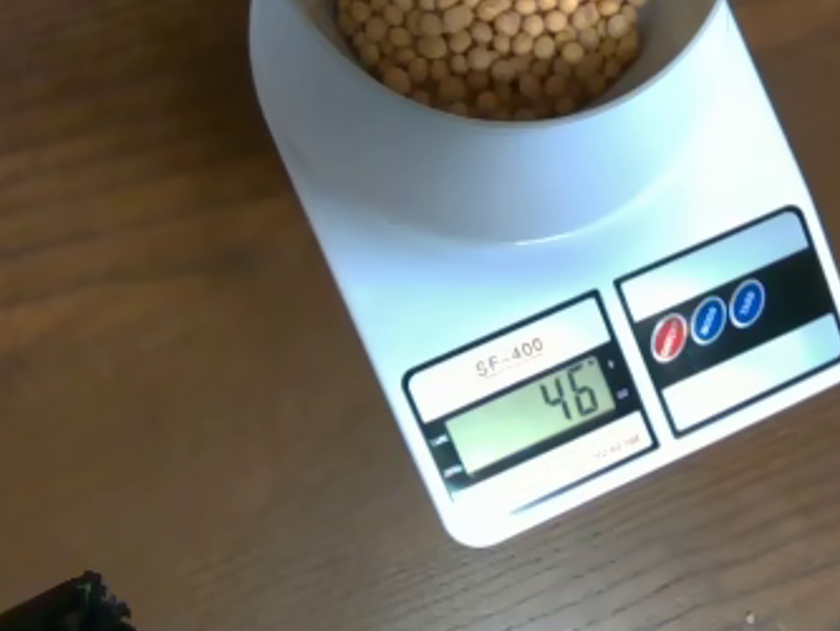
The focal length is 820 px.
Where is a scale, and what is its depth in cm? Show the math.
Position in the image: (591, 344)
Opposite edges: (331, 266), (760, 81)
Span in the image = √((760 - 331)² + (266 - 81)²) = 467 px
Real span ≈ 15.0 cm
Depth = focal length × real span / span in the image = 820 × 15.0 / 467 = 26.3 cm
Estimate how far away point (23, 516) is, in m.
0.255
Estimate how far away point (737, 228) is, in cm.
26.5
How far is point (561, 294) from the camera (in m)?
0.257
